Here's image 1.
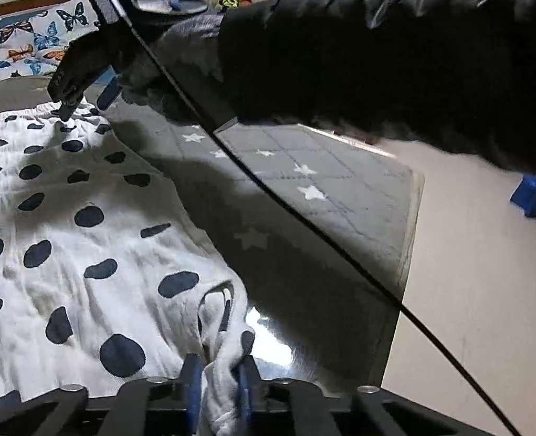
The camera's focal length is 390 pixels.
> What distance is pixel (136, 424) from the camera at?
7.2 cm
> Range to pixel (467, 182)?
210.2 cm
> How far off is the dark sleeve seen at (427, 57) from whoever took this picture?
20.0 cm
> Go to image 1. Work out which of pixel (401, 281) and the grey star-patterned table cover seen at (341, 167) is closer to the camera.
Pixel (401, 281)
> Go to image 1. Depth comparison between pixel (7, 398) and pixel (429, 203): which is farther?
Pixel (429, 203)
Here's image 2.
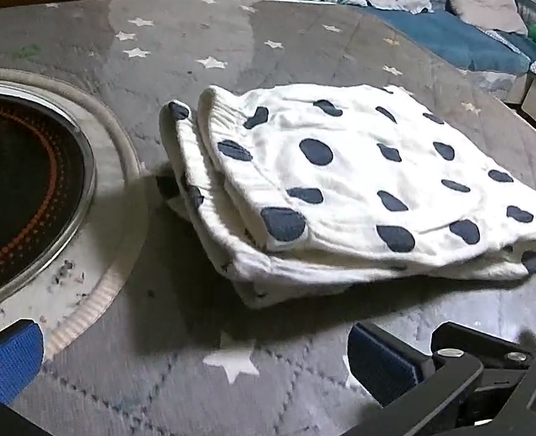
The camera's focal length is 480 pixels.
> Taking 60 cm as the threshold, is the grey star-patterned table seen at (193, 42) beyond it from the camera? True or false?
False
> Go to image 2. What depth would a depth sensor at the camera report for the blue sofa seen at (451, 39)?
198.9 cm
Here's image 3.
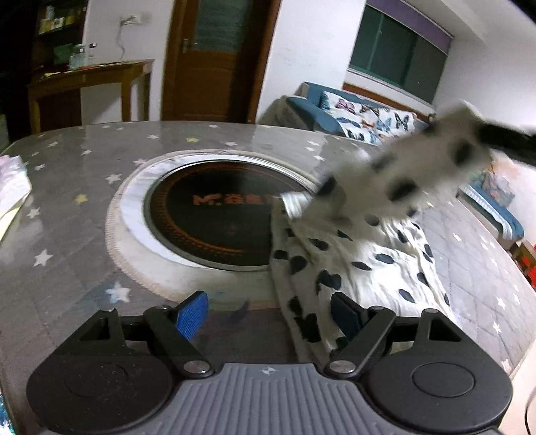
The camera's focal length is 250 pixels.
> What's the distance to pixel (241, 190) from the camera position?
33.5 cm
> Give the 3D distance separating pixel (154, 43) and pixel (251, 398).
230.1 cm
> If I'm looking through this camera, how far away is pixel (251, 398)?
4.8 cm
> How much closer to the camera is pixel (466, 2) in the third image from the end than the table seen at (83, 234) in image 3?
3.4 cm
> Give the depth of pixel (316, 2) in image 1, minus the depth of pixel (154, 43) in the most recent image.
-118.2 cm
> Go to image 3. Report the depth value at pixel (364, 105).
198.9 cm
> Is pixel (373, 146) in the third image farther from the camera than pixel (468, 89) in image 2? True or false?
True
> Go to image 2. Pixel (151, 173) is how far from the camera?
28.3 cm
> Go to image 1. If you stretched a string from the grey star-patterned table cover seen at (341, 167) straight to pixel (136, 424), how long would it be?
32.9 cm
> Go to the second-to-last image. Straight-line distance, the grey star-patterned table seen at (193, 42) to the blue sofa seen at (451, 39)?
190.9 cm
